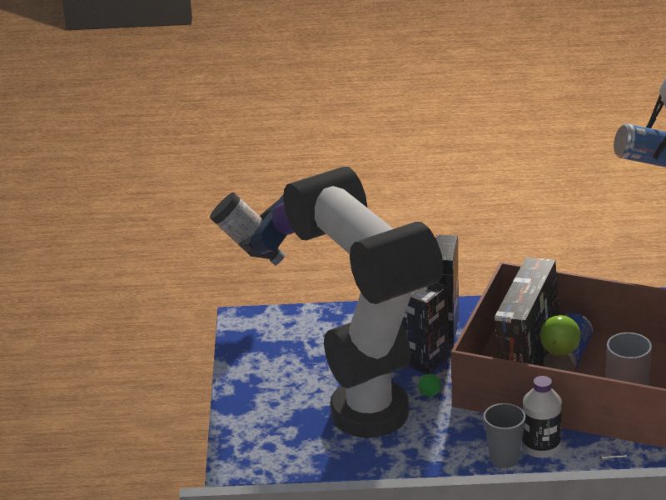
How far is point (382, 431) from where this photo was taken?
10.375 ft

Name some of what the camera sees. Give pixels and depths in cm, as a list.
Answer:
- bottle (241, 224): 344.4 cm

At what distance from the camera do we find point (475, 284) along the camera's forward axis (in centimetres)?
492.0

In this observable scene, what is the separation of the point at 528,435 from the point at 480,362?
156 mm

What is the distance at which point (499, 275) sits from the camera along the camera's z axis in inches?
133.69

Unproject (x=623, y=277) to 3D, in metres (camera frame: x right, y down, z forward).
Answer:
(0.784, 0.073, 4.918)

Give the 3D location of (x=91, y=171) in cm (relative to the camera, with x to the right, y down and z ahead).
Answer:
(-73.4, -23.9, 553.5)

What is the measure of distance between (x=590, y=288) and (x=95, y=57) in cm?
318.9

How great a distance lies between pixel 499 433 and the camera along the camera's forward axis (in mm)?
3037

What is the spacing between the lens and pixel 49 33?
6.363 m

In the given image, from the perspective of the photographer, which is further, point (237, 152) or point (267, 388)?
point (237, 152)

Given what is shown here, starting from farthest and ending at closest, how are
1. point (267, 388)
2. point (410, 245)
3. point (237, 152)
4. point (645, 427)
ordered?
point (237, 152)
point (267, 388)
point (645, 427)
point (410, 245)

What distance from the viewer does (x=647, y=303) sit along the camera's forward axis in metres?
3.328

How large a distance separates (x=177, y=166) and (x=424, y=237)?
8.889ft

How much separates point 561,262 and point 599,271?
0.365ft

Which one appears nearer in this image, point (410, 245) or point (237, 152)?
point (410, 245)

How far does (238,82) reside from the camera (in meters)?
5.987

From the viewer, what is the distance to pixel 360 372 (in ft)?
10.152
